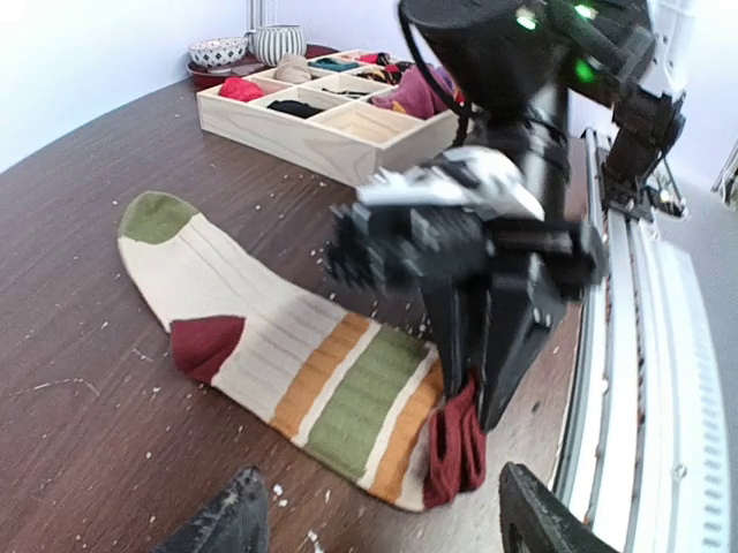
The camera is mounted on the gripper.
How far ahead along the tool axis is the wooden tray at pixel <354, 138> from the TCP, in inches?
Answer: Something like 11.0in.
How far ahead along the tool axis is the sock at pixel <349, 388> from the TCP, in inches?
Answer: Something like 3.9in.
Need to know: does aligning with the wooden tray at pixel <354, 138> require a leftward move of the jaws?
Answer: yes
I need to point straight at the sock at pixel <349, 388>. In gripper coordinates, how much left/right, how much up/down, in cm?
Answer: It's 1.8cm to the left and 4.8cm down in the gripper's frame.
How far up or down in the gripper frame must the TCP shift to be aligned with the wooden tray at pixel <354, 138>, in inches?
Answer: Go 2.7in up.
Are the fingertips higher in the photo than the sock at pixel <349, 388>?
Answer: No.
